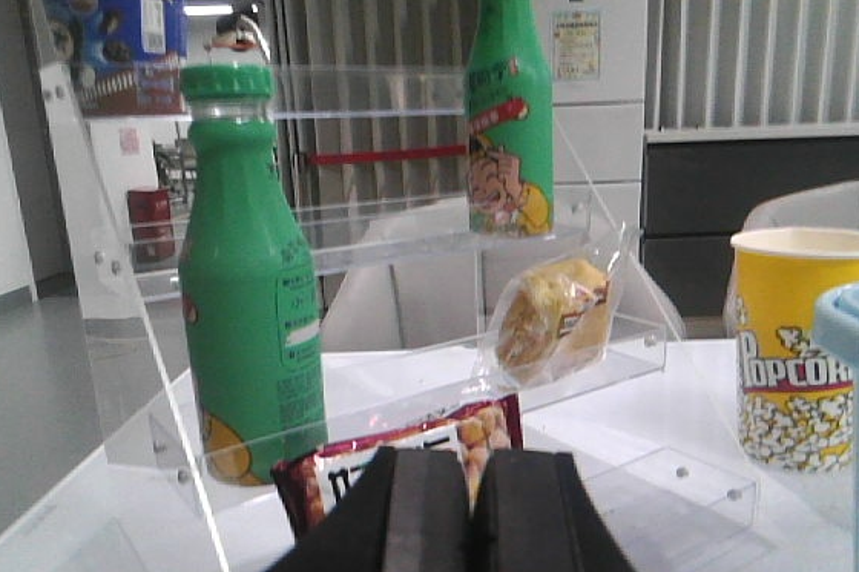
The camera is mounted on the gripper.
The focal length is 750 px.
Does the green bottle at pixel column 247, row 273 have a width below 0.12 m? Return a boolean. -> true
The popcorn cup at pixel column 796, row 388 is the goal; which way does the green bottle at pixel column 247, row 273 move relative to the camera: farther or closer? -> farther
The green bottle at pixel column 247, row 273 doesn't move. Which way, right or left, does the popcorn cup at pixel column 796, row 388 need to travel in the image to reach it? -> left
To put the green bottle at pixel column 247, row 273 at the popcorn cup at pixel column 796, row 388, which way in the frame must it move? Answer with up or down. -> down
